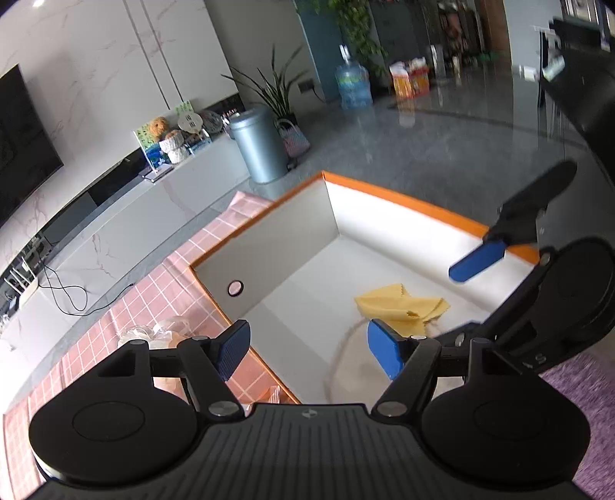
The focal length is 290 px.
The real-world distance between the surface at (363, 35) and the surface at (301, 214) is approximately 244.4 centimeters.
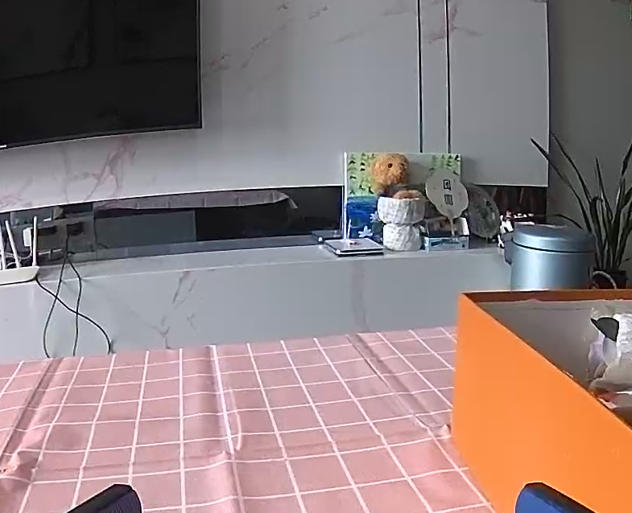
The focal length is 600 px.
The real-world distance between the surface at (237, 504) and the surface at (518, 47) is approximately 196.9 centimeters.
